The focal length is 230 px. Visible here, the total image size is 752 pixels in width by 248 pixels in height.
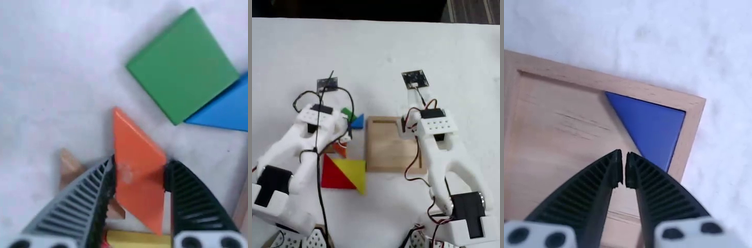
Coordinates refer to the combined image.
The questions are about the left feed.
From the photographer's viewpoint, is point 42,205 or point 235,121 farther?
point 42,205

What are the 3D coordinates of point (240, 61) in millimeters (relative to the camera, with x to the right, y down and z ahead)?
(53, -29, 105)

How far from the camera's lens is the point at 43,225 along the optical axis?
81mm

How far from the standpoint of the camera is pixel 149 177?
0.373 ft

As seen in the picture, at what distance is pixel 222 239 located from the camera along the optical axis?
0.240 ft

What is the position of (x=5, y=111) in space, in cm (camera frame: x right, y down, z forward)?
(-5.6, -0.6, 11.3)

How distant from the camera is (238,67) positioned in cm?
10.6

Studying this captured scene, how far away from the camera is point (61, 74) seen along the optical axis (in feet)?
0.352

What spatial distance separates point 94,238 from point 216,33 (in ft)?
0.316

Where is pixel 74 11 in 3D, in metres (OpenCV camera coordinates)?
(-0.021, -0.047, 0.100)

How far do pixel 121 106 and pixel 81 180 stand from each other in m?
0.038

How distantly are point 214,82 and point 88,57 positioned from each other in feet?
0.185

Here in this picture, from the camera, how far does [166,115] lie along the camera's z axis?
105 mm

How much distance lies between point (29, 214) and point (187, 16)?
12.6 cm

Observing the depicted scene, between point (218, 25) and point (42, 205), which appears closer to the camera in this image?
point (218, 25)

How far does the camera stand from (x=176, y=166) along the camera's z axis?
0.361 feet

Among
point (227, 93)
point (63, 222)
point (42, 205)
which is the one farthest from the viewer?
point (42, 205)

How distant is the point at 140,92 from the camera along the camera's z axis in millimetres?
110

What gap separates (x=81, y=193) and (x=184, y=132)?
2.25 inches

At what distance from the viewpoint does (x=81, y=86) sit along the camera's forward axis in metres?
0.109

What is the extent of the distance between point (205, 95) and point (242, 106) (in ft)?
0.060

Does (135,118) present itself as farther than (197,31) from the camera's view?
Yes

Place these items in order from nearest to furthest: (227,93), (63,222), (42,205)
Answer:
(63,222), (227,93), (42,205)
